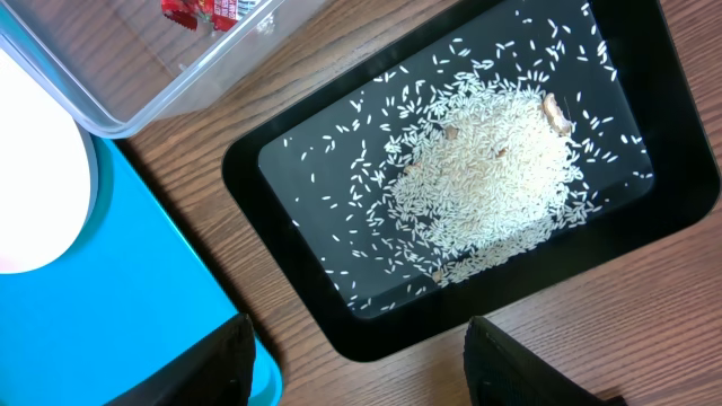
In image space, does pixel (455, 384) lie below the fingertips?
yes
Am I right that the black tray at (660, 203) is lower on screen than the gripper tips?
no
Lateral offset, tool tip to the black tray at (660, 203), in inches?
8.4 inches right
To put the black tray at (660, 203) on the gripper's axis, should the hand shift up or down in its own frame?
down
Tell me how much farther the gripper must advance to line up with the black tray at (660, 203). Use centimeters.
approximately 16.3 centimeters
